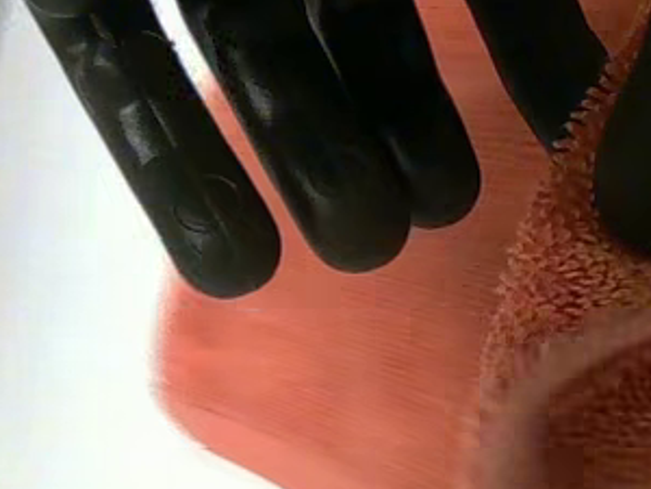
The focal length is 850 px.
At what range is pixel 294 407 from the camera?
10.75 inches

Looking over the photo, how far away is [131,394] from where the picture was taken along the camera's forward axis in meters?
0.376

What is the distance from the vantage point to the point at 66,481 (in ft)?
1.379

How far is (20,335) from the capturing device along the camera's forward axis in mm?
510
